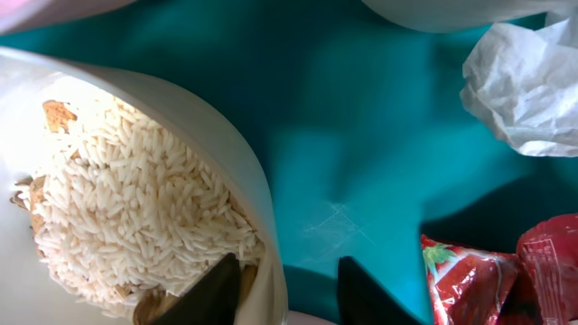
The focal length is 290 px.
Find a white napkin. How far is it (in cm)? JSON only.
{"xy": [518, 94], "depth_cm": 6.7}
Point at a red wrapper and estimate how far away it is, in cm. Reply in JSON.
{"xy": [472, 274], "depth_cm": 10.2}
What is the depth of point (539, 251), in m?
0.088
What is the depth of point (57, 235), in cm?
10.4
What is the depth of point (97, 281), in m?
0.106
